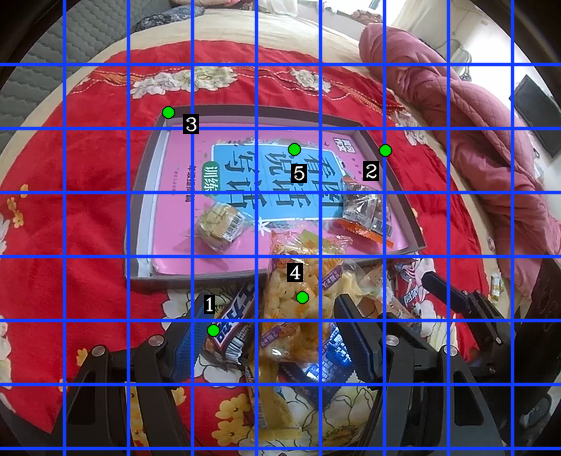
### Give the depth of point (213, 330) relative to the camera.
0.148 m

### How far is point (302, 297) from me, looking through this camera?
0.128 m

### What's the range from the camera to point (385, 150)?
0.311 m

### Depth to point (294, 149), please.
0.267 m

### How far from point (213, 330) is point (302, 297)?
0.074 m

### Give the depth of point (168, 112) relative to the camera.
0.222 m

